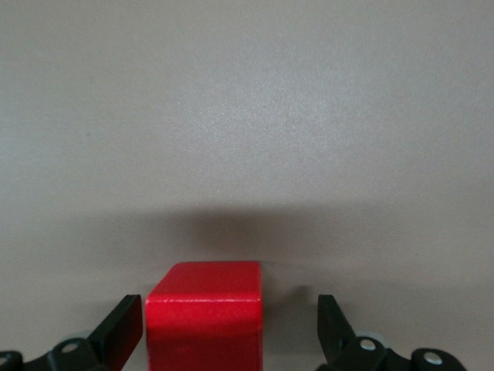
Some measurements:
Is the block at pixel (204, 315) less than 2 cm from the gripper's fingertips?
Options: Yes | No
No
